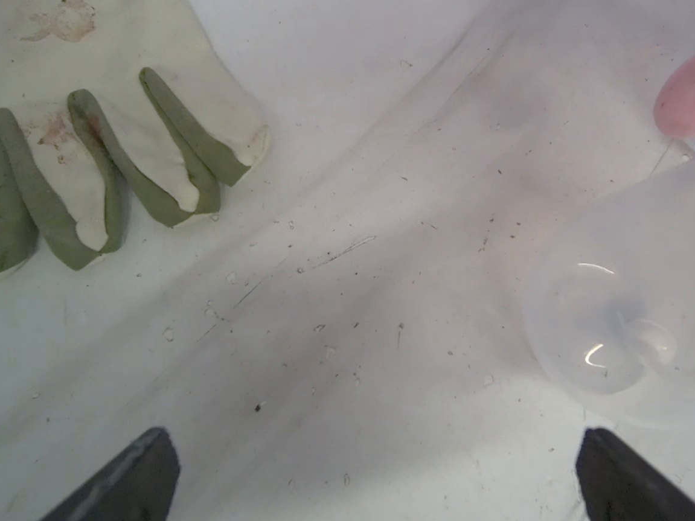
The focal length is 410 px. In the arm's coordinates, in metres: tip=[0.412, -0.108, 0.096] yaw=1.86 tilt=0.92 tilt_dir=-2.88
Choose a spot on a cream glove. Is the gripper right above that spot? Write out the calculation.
Cream glove: at (66, 53)
Where the gripper would land: (377, 442)
Gap right in the image ≈ -0.166 m
Gap up in the image ≈ 0.174 m
Image right, in the arm's axes = (cos(yaw), sin(yaw)) = (cos(1.86), sin(1.86)) = (-0.285, 0.958)
Image up, in the arm's axes = (-sin(yaw), cos(yaw)) = (-0.958, -0.285)
Move = gap right * image right + gap up * image up = -0.166 * (-0.285, 0.958) + 0.174 * (-0.958, -0.285) = (-0.119, -0.209) m
Goal = tip + move = (0.412, -0.108) + (-0.119, -0.209) = (0.293, -0.317) m
Distance to move = sqrt((-0.119)^2 + (-0.209)^2) = 0.241 m
Lined up (within 0.02 m)? 0.241 >= 0.02, so no
